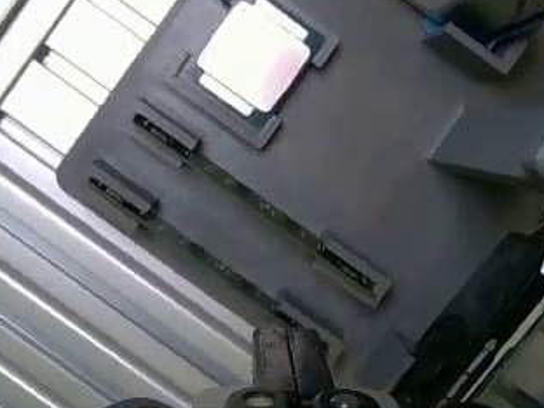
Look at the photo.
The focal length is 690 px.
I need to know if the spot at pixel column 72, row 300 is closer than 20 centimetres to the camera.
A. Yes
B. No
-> B.
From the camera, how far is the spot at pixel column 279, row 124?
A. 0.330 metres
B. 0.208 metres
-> A.
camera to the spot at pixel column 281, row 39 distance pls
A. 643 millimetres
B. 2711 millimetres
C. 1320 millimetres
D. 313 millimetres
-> D.
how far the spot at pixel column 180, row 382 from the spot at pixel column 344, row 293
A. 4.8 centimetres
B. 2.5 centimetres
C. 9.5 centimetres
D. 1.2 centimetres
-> C.
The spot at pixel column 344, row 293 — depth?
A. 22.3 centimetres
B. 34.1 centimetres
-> B.
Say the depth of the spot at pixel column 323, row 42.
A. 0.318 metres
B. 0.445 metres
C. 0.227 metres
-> A.
